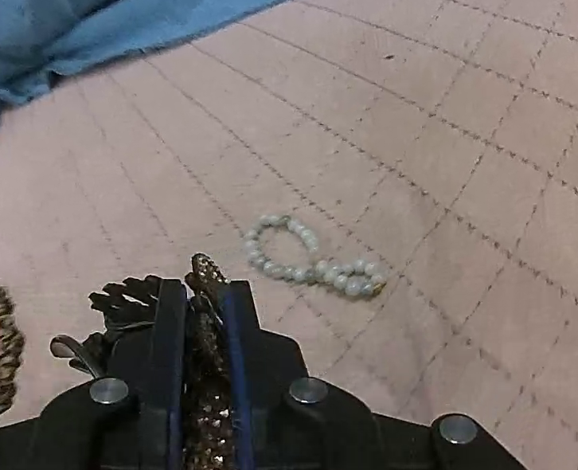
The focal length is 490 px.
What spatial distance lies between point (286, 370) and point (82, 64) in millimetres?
462

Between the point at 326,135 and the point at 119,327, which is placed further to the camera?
the point at 326,135

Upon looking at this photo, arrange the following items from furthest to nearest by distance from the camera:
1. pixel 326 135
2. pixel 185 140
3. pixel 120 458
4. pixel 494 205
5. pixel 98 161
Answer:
pixel 98 161
pixel 185 140
pixel 326 135
pixel 494 205
pixel 120 458

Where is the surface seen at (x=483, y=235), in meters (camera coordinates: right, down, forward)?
(0.075, 0.002, 0.177)

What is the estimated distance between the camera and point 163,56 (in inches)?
14.92

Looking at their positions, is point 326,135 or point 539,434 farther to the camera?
point 326,135

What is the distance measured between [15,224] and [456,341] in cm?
35.5

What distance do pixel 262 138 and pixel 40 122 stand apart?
1.032 feet

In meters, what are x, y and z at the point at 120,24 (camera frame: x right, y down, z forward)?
(-0.157, -0.200, 0.414)

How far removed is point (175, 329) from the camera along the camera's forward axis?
9.7 cm

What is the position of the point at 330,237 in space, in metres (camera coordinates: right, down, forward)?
(0.018, 0.001, 0.215)

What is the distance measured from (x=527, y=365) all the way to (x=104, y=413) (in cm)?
13.4

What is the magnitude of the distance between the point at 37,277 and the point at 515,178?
0.303 meters

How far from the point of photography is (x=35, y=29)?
17.45 inches

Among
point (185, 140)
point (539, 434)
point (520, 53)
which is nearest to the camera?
point (539, 434)

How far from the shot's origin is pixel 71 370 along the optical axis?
251 millimetres

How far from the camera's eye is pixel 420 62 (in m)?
0.233

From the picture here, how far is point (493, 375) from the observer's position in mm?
152

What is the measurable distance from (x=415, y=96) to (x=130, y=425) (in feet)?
0.656

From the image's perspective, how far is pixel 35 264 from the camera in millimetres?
322

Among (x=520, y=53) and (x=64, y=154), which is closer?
(x=520, y=53)

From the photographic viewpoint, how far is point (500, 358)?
154 mm

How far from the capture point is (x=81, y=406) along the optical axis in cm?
7.2
